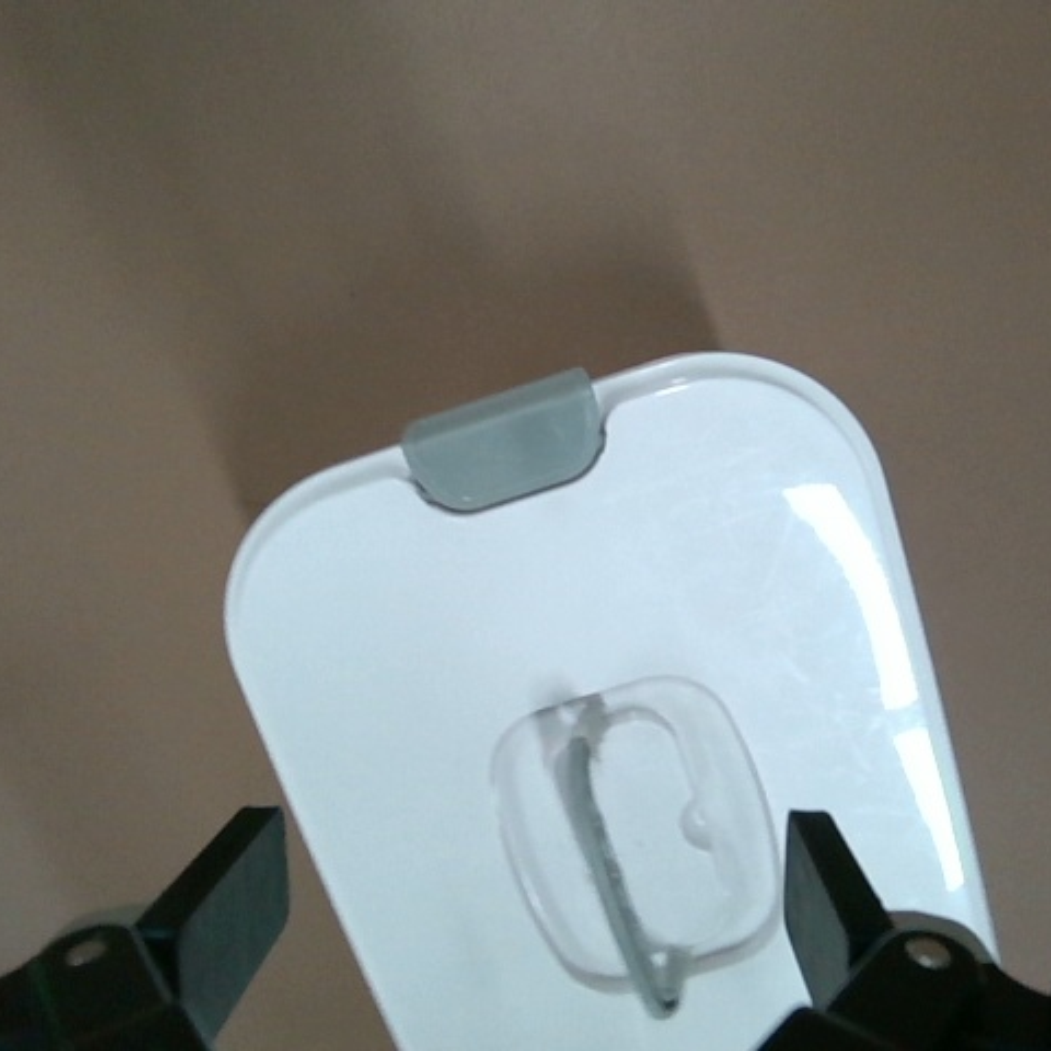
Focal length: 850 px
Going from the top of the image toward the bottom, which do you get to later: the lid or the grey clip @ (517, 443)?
the lid
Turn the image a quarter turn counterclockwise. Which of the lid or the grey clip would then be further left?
the grey clip
